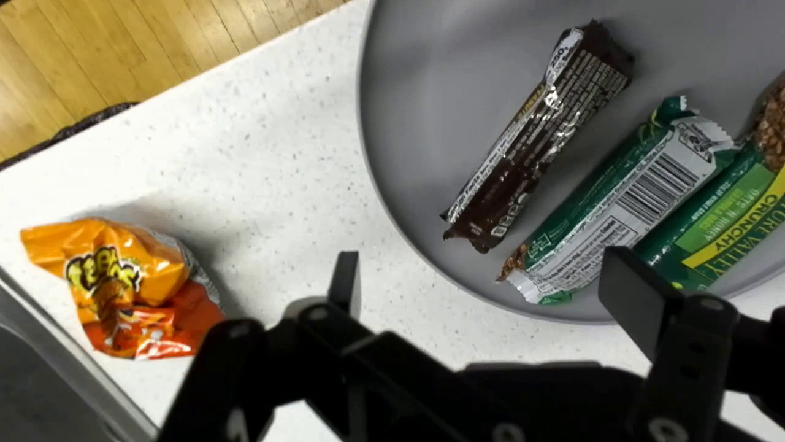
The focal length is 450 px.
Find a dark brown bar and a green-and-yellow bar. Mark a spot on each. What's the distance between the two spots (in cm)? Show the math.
Dark brown bar: pixel (546, 135), depth ≈ 20.8 cm
Green-and-yellow bar: pixel (723, 228), depth ≈ 22.8 cm
Difference in the image plane ≈ 10.6 cm
Depth difference = 22.8 − 20.8 = 2.0 cm
Straight-line distance = √(difference in the image plane² + depth difference²) = √(10.6² + 2.0²) = 10.8 cm
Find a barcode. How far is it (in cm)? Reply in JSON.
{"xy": [661, 188], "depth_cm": 21.5}
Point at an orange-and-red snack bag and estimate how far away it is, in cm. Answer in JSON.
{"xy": [132, 288], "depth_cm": 26.4}
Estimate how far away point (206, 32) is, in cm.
109.2
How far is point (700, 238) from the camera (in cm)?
23.1
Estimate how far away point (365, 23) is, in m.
0.21
